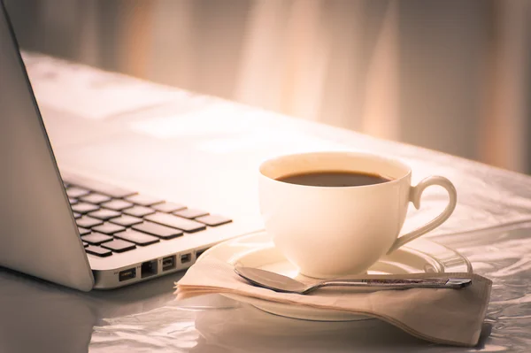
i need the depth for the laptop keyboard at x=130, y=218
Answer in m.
0.825 meters
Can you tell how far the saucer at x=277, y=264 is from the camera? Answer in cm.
78.2 centimeters
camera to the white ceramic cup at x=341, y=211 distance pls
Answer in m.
0.714 meters
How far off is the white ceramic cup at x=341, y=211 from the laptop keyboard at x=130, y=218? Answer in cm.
17.1 centimeters
